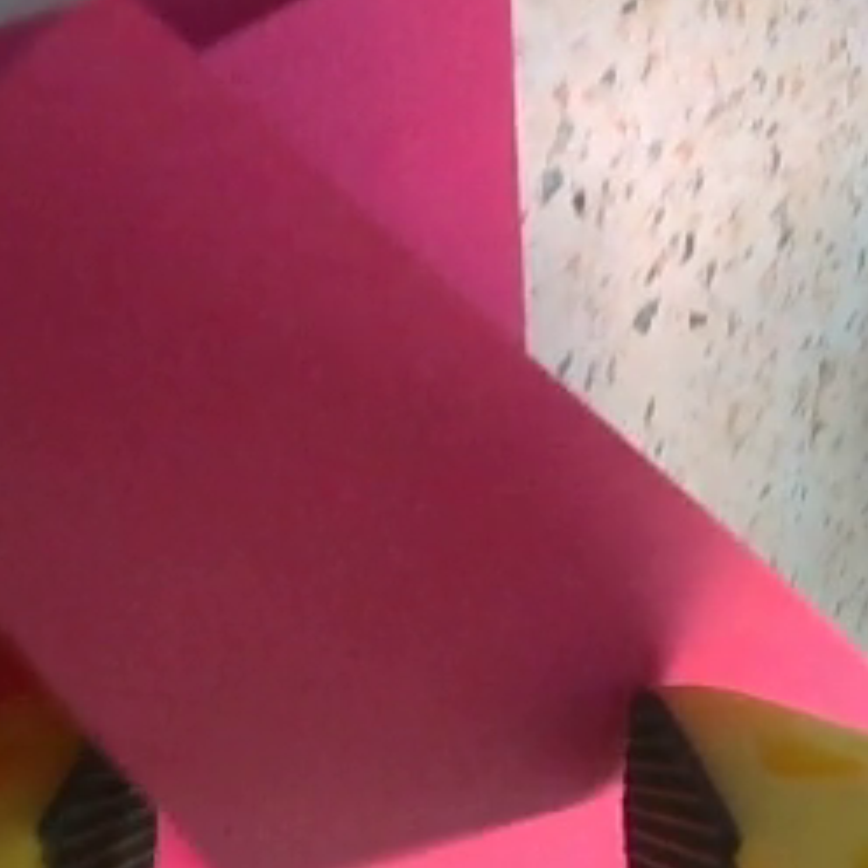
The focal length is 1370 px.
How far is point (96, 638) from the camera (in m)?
0.077
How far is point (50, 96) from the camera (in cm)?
7.6
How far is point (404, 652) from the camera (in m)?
0.086
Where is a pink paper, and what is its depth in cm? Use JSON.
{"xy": [351, 586], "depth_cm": 8.4}
